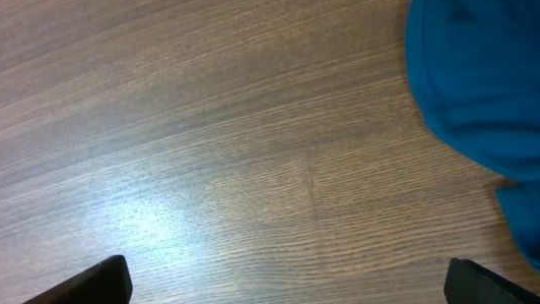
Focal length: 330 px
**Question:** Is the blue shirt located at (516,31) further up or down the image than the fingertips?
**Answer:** Up.

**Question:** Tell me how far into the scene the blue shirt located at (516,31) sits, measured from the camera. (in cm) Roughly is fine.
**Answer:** 23cm.

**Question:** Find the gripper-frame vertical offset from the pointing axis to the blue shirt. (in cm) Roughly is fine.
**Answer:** Up: 5cm.

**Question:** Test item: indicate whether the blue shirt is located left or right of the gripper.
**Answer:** Right.

